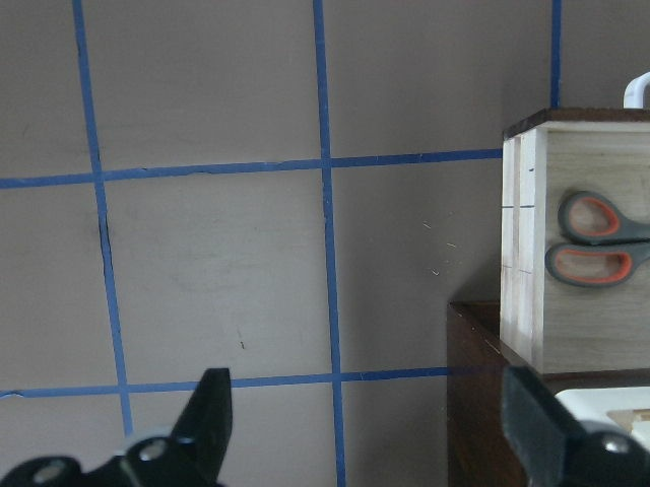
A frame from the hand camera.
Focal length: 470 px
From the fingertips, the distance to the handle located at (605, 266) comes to 31.1 cm.
